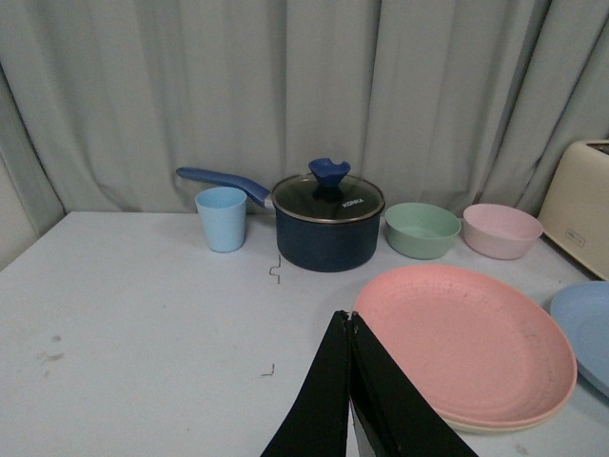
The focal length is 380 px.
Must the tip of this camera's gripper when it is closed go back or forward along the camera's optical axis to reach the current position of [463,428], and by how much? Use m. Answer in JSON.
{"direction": "forward", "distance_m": 0.226}

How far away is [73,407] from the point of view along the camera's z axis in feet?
1.196

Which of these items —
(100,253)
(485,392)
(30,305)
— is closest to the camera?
(485,392)

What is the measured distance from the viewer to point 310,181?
58.9 centimetres

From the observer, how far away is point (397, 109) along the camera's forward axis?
0.569 m

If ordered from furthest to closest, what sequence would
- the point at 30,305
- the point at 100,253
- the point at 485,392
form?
the point at 100,253, the point at 30,305, the point at 485,392

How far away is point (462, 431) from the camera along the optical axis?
1.120 ft

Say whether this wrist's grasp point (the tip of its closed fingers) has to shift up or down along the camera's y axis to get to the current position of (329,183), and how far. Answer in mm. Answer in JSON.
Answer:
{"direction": "up", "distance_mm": 94}

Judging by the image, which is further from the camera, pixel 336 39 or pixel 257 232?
pixel 257 232

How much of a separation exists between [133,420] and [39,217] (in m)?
0.438

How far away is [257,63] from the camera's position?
53.6cm

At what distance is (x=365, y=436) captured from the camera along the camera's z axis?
7.7 centimetres

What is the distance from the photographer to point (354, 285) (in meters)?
0.529

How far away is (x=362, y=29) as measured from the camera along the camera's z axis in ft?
1.672

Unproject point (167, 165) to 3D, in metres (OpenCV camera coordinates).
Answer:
(-0.226, -0.114, 0.628)

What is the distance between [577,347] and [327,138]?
1.402 feet

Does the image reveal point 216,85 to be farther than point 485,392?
Yes

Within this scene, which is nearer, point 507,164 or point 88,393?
point 88,393

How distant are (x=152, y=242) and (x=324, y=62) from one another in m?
0.383

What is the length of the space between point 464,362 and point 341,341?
0.376 meters

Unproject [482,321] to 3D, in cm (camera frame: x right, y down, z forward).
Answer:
(21.7, 10.6, 46.0)

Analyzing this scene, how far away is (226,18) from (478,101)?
38.5 cm

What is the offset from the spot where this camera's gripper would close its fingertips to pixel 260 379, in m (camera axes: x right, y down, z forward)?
(-0.055, 0.128, 0.289)

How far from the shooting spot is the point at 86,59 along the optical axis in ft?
1.752

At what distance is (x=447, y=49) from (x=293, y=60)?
217 millimetres

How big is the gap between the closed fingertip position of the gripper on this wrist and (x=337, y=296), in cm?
41.2

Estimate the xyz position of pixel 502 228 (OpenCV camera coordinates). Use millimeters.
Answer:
(343, -9, 654)
